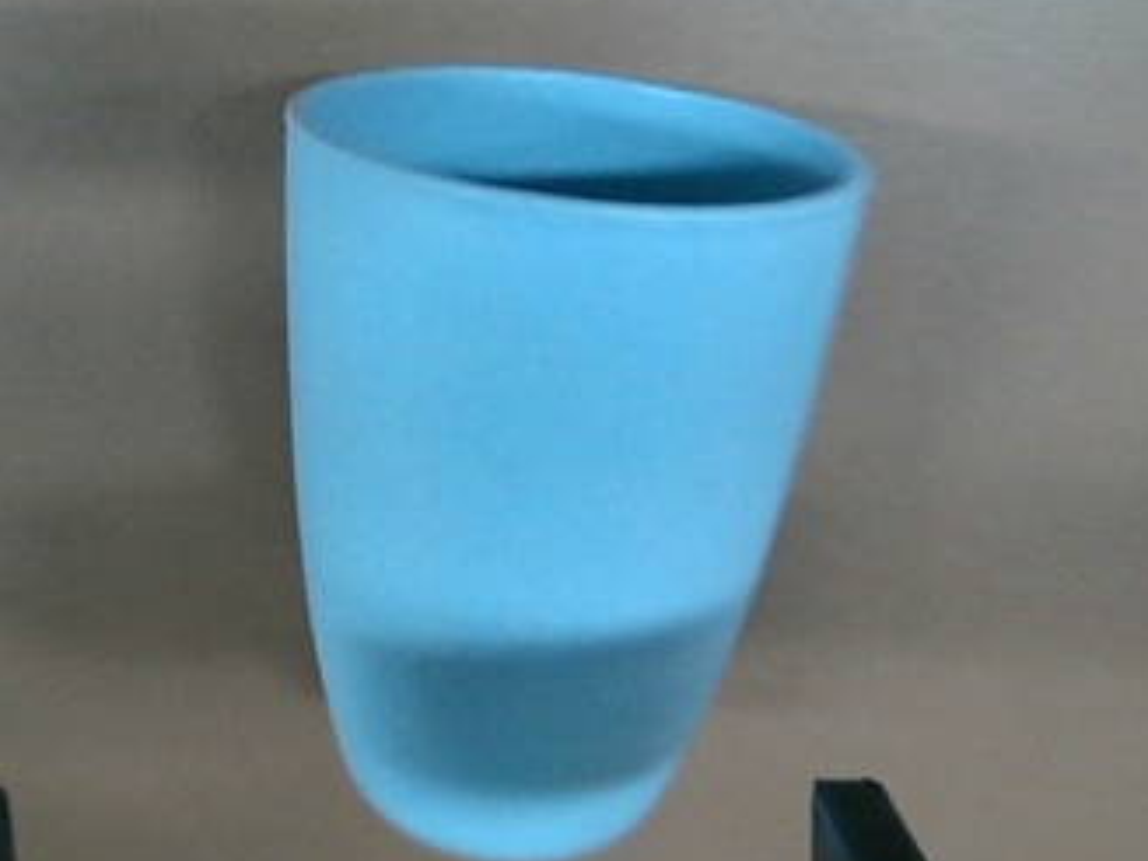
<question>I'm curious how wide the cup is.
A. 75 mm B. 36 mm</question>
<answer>A. 75 mm</answer>
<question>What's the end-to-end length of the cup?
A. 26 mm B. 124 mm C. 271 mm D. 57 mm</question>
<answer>B. 124 mm</answer>
